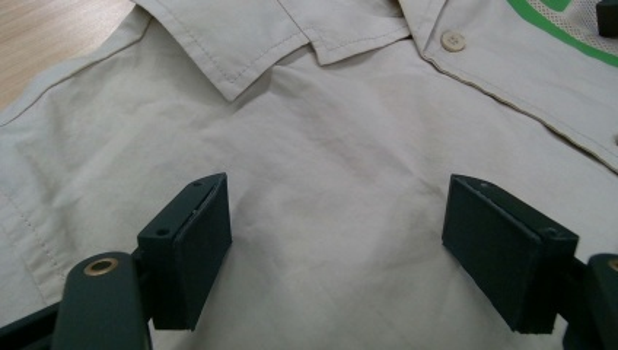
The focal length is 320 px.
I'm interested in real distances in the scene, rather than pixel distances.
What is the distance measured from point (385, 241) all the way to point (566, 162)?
0.068m

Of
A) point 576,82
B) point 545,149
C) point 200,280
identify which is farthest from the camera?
point 576,82

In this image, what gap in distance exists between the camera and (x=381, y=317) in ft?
0.284

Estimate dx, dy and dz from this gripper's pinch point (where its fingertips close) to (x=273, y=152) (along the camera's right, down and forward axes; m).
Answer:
(-0.022, -0.016, 0.001)

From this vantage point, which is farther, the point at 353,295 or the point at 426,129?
the point at 426,129

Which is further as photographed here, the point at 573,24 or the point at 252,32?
the point at 573,24

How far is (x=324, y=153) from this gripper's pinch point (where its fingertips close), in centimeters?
1.6

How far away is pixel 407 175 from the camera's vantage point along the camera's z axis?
11.0 centimetres

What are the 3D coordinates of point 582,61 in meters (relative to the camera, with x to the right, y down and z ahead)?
(0.118, -0.049, 0.136)

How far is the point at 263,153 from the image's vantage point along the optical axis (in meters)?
0.115

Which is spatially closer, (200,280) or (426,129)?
(200,280)

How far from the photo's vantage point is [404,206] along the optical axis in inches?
4.07

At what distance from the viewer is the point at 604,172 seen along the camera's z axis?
0.105 m

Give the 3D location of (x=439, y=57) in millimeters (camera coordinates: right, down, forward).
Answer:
(55, -49, 132)

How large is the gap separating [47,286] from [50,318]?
0.046 m

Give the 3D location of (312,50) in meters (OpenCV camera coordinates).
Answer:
(0.002, -0.052, 0.132)

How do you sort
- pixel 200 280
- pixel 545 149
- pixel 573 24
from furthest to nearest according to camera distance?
pixel 573 24 > pixel 545 149 > pixel 200 280

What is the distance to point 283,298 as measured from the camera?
89 mm

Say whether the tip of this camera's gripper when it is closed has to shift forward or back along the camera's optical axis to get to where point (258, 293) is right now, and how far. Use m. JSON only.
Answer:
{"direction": "back", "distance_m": 0.023}

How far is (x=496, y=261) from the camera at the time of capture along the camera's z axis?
0.224 feet

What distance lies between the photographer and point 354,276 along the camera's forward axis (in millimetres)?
92

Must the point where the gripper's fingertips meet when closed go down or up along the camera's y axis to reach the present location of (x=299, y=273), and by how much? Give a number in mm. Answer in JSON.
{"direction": "down", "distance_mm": 21}

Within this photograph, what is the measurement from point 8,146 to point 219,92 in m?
0.073

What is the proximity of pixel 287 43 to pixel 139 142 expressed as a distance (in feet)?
0.227

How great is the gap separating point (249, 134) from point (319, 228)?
45 mm

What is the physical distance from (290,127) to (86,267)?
0.257ft

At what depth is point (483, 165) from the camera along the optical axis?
0.343 ft
